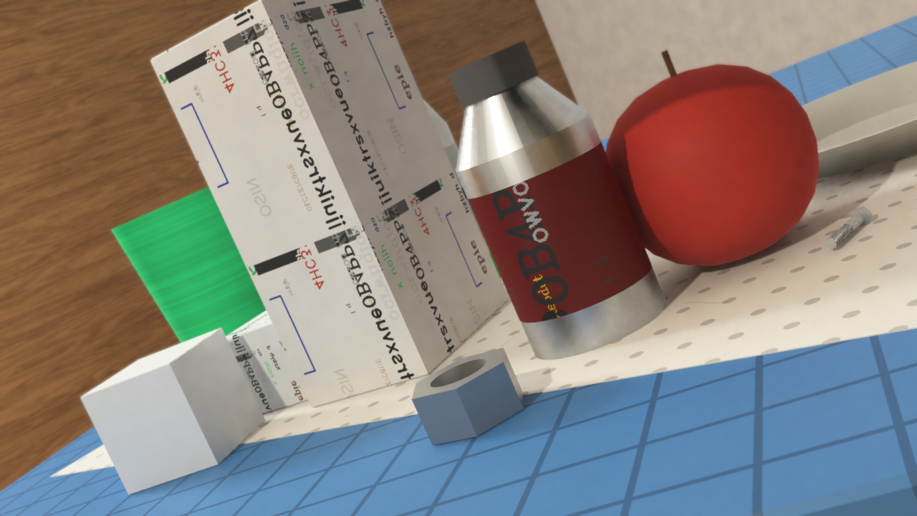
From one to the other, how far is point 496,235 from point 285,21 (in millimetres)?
129

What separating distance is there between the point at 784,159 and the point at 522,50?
0.327 feet

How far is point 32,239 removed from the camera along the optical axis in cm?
319.3

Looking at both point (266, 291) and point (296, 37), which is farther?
point (266, 291)

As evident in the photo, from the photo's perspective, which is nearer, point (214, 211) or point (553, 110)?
point (553, 110)

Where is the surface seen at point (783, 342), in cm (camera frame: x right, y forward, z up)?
(9.2, 30.8, -2.4)

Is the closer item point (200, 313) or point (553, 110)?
point (553, 110)

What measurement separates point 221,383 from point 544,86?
7.74 inches

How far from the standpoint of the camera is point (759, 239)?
1.294 ft

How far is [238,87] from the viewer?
0.44m

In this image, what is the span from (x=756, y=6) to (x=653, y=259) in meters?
3.83

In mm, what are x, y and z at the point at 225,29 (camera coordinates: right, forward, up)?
(-93, 435, 92)

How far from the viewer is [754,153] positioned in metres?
0.38

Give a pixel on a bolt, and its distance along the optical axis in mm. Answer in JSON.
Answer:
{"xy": [846, 230], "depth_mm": 378}

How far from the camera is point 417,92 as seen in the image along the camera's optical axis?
0.51m

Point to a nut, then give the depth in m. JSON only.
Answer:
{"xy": [468, 397], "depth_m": 0.341}

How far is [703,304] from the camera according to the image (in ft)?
1.24

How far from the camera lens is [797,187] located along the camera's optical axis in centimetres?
38.8

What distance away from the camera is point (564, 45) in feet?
15.51
